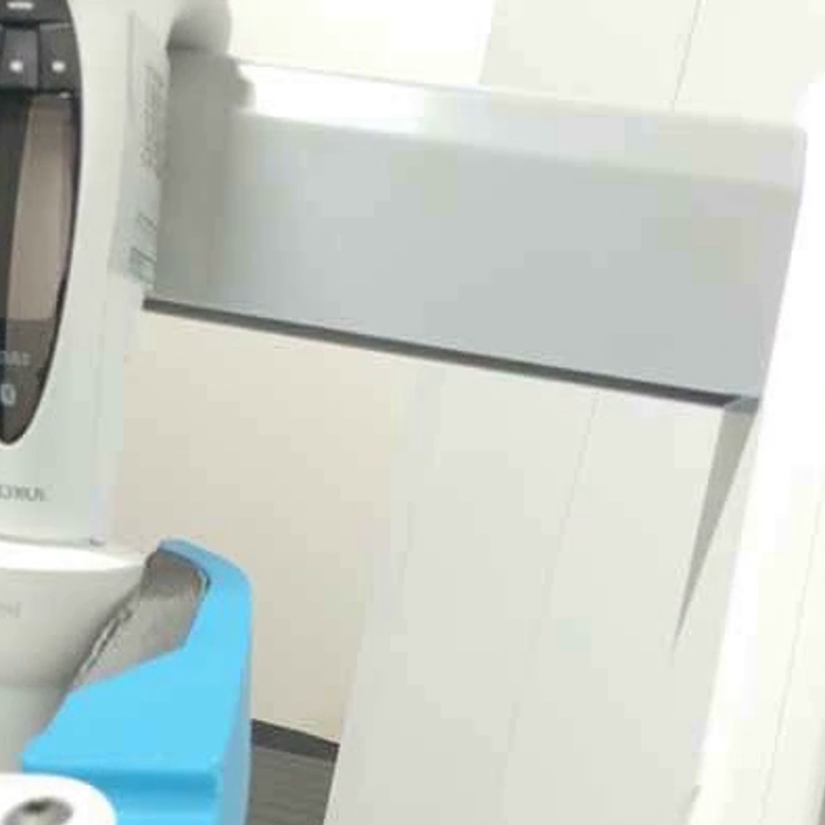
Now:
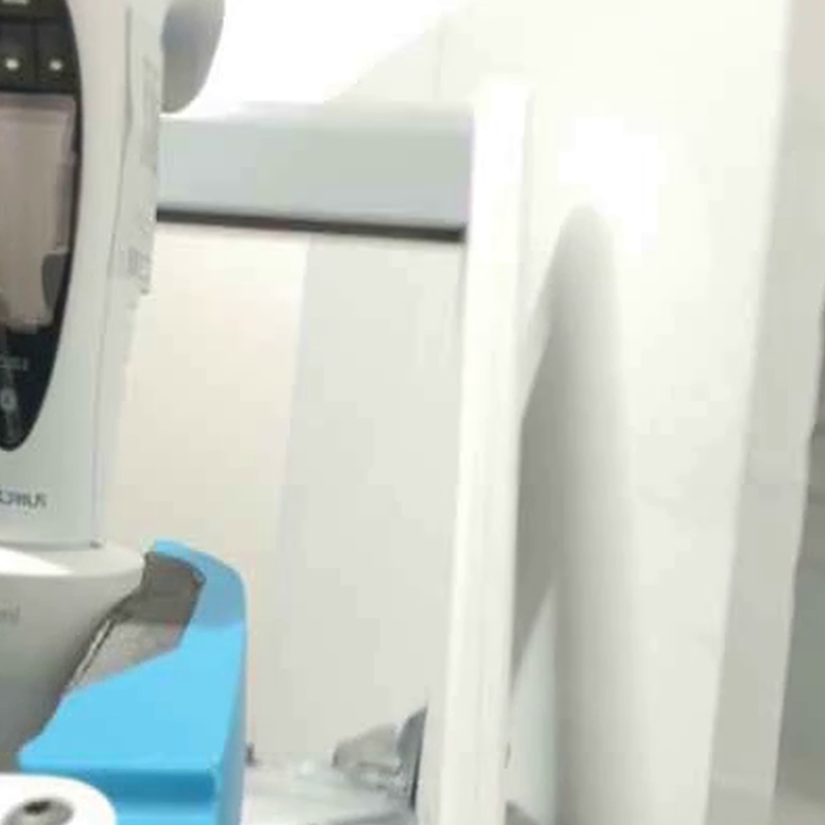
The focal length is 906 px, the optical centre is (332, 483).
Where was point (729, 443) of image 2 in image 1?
out of view
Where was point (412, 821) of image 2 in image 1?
out of view
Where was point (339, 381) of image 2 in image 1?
[473, 427]
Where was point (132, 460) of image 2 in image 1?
[236, 371]
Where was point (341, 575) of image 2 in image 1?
[446, 713]
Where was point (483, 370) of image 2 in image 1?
[751, 740]
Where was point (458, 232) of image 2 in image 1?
[728, 402]
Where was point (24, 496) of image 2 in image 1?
moved
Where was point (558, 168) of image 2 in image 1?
out of view
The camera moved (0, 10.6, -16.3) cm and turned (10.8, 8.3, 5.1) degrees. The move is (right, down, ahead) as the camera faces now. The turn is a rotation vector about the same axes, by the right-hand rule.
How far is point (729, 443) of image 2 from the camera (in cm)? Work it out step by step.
Same point in image 1: out of view, so can't triangulate
Depth by eye ≈ 29.8 cm
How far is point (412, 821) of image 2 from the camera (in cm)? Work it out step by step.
Same point in image 1: out of view, so can't triangulate
Depth by eye ≈ 32.3 cm
